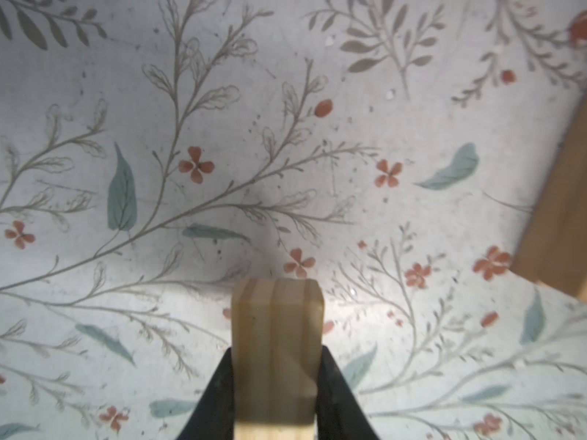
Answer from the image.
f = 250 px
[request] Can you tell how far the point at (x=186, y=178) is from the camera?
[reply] Depth: 0.10 m.
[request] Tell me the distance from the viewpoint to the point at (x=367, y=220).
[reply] 0.12 m.
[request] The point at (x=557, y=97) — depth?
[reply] That's 0.11 m.
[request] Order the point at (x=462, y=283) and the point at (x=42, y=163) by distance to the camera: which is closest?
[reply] The point at (x=42, y=163) sits closer.
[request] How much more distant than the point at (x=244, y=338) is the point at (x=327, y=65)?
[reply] Estimated 0.02 m.
